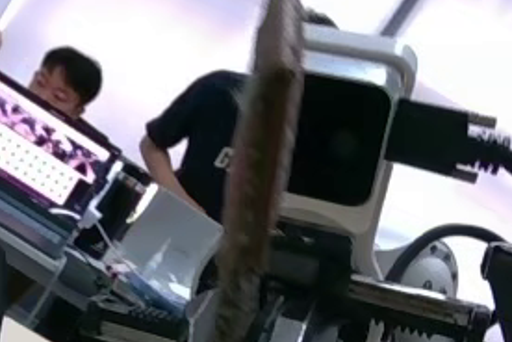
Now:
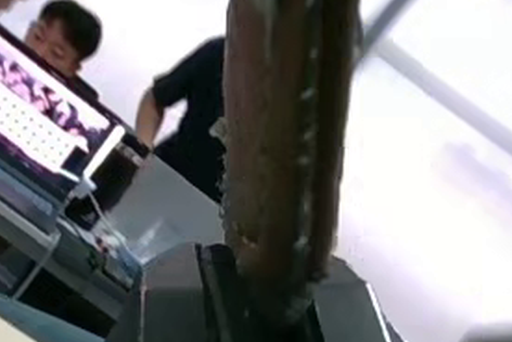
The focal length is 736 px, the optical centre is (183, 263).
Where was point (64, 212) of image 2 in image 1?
[73, 243]
